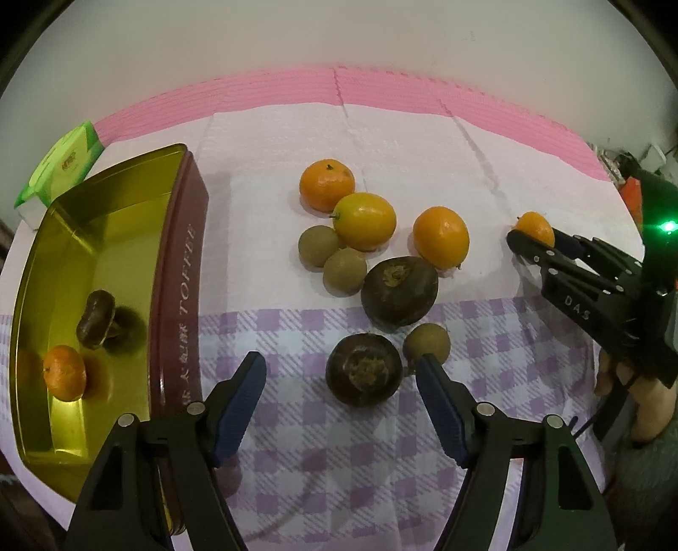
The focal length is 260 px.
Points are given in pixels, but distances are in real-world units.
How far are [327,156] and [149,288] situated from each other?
0.178 m

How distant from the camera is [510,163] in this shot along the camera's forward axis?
9.35 inches

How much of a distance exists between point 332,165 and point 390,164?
0.072 metres

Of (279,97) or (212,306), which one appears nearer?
(212,306)

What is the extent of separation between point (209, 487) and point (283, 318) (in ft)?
0.348

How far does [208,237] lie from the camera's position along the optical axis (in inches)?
6.52

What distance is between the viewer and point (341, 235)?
0.491 ft

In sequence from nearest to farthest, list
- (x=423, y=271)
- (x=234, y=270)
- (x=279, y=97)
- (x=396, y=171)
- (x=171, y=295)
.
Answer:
(x=171, y=295) → (x=423, y=271) → (x=234, y=270) → (x=396, y=171) → (x=279, y=97)

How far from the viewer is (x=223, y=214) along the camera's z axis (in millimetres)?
174

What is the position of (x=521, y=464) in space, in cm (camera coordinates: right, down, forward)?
(12.2, 11.9, 11.2)

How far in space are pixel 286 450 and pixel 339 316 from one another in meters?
0.081

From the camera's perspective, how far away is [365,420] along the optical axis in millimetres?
126

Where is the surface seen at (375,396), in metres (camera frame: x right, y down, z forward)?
(0.017, 0.053, 0.117)

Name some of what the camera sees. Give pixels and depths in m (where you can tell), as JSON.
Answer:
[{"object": "purple checked cloth", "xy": [322, 458], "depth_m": 0.115}, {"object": "small green-brown fruit", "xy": [427, 342], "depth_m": 0.127}, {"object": "yellow-orange fruit", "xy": [365, 220], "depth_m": 0.144}, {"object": "dark brown fruit", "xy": [363, 368], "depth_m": 0.118}, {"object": "gold tin", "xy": [98, 237]}, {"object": "green packet", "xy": [59, 167]}]

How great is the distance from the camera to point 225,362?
13.2 centimetres

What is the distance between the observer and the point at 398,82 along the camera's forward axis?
29.2cm

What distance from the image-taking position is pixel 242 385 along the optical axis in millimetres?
88

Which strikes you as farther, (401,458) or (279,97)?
(279,97)
